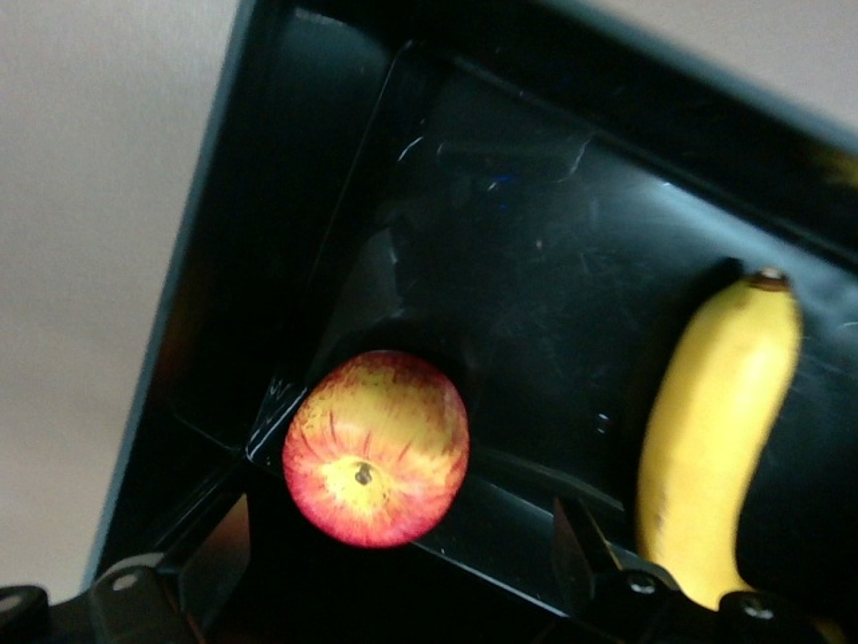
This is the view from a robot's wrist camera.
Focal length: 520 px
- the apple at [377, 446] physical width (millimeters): 68
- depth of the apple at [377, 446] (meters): 0.184
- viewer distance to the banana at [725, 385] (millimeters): 186
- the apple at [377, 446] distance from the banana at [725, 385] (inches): 5.0
